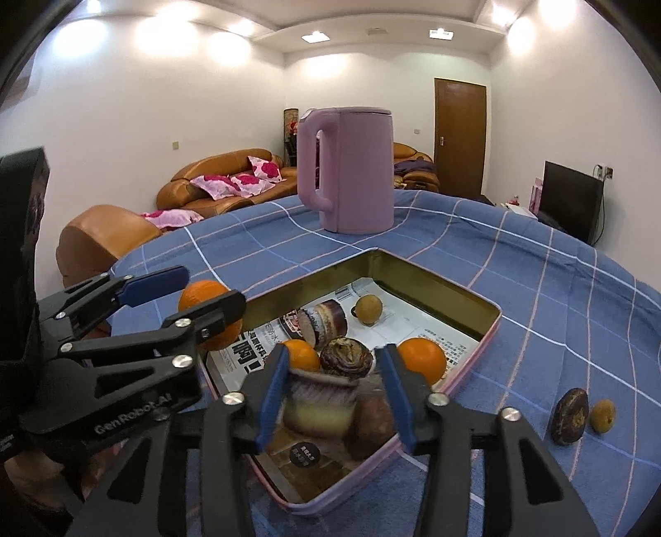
the lilac jug is the destination; in depth from the camera, the small yellow-brown fruit @ column 368, row 308 goes farther
Toward the lilac jug, the small yellow-brown fruit @ column 368, row 308 must move in the image in this vertical direction: up.
